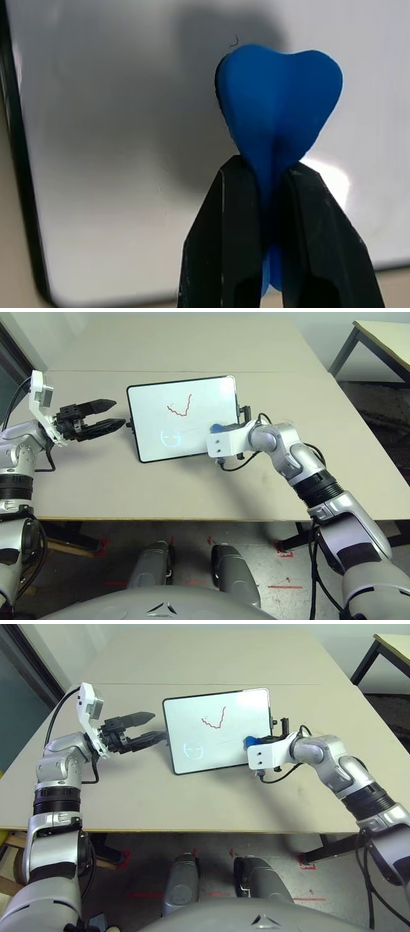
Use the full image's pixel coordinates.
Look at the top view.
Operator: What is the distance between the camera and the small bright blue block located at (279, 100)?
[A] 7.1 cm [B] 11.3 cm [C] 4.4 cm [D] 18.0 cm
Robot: [B]
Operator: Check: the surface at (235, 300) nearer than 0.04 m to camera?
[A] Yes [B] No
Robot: [B]
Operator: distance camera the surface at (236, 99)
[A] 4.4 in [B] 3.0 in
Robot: [A]
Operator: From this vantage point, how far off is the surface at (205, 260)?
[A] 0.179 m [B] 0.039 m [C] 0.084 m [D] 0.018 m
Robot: [C]
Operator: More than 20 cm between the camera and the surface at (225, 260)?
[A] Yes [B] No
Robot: [B]
